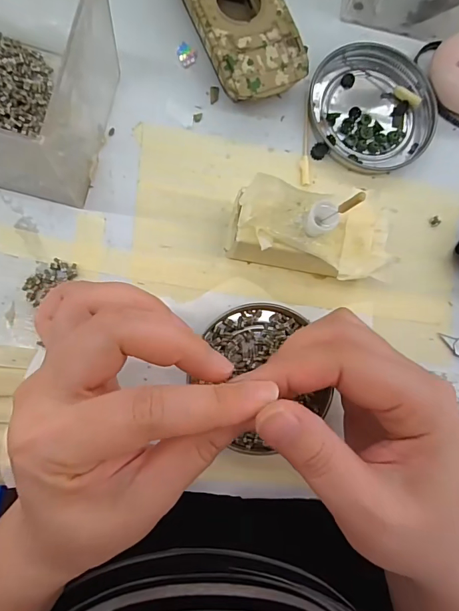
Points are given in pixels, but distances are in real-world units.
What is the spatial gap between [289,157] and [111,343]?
0.550ft

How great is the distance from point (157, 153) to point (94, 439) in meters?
0.170

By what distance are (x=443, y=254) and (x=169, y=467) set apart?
208 mm

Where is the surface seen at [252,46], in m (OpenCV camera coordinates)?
(0.013, -0.142, 0.233)

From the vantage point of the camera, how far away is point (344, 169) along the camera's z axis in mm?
253

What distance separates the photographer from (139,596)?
26.3cm

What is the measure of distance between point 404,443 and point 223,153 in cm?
18.4

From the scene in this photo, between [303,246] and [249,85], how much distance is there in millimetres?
98

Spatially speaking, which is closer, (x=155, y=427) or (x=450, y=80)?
(x=155, y=427)

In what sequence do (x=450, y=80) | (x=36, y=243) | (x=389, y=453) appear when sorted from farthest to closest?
(x=450, y=80), (x=36, y=243), (x=389, y=453)

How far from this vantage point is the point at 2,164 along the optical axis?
227 millimetres

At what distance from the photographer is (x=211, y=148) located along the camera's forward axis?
24.6cm

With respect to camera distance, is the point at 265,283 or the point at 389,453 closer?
the point at 389,453

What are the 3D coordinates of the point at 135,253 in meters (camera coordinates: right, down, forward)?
(-0.052, -0.028, 0.231)

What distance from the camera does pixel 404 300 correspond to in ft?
0.804

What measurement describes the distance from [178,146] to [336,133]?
0.315ft

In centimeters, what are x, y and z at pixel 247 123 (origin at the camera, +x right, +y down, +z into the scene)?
(1.1, -10.8, 25.1)

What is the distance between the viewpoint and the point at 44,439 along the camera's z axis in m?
0.131

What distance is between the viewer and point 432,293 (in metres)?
0.249

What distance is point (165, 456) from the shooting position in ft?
0.496

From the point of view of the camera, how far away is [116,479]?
147 millimetres

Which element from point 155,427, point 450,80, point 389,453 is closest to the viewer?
point 155,427

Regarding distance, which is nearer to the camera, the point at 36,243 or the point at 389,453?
the point at 389,453
